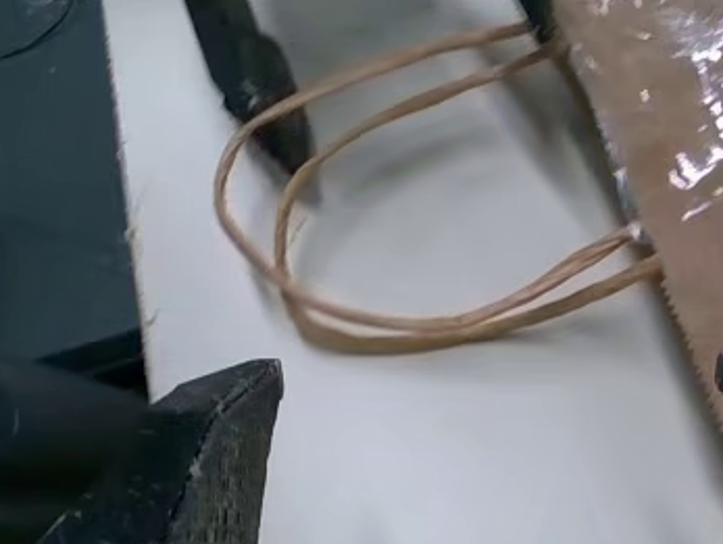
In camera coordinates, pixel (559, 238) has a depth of 20.4 cm.
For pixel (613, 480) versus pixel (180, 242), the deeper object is pixel (180, 242).
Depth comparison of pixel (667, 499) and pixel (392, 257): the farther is pixel (392, 257).
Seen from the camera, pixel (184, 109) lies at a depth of 24.7 cm.
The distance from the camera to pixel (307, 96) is 21.7 cm.
